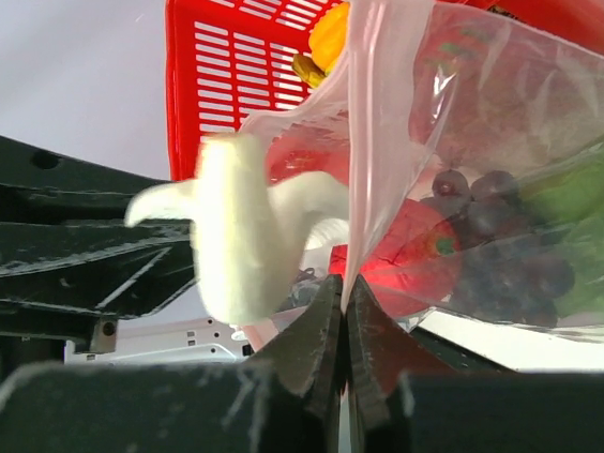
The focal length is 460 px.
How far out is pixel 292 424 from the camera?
45 mm

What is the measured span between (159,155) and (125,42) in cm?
19.8

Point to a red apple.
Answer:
(409, 259)

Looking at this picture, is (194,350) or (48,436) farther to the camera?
(194,350)

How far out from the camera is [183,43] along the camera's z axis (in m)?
0.578

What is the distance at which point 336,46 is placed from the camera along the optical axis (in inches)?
23.18

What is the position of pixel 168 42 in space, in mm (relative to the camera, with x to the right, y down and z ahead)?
(-160, -223, 576)

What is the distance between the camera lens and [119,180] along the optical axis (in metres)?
0.179

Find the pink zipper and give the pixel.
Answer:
(357, 125)

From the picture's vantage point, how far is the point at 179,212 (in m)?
0.169

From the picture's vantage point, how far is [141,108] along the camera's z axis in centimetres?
83.9

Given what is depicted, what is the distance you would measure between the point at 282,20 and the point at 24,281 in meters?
0.564

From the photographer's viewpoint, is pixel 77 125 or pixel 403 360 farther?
pixel 77 125

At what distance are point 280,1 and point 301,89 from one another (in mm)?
115

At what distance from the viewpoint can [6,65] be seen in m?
0.745

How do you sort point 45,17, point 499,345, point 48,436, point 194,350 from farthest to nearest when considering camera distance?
point 45,17 → point 194,350 → point 499,345 → point 48,436

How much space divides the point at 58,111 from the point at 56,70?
0.066 m

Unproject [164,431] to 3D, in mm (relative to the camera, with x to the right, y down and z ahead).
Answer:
(-9, 14, 32)

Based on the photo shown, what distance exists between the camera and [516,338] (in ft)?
1.353
